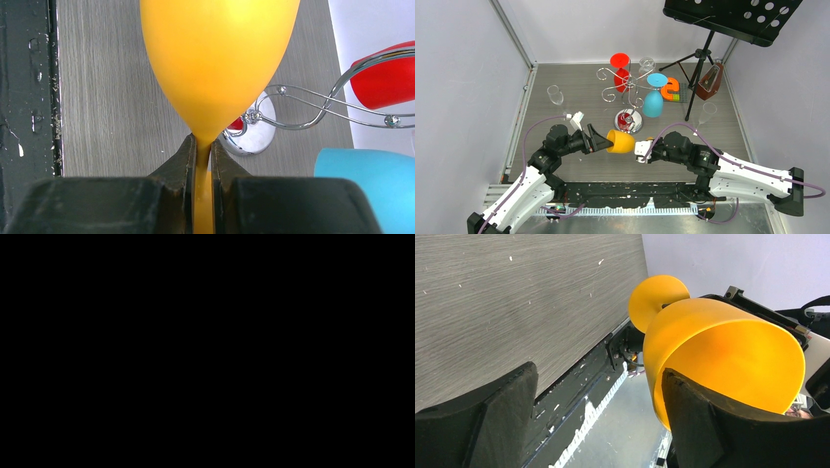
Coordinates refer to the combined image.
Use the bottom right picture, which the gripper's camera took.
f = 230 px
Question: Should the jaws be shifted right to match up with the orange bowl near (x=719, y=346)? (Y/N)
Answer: Y

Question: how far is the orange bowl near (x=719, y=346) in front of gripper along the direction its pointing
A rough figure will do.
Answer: 0.02 m

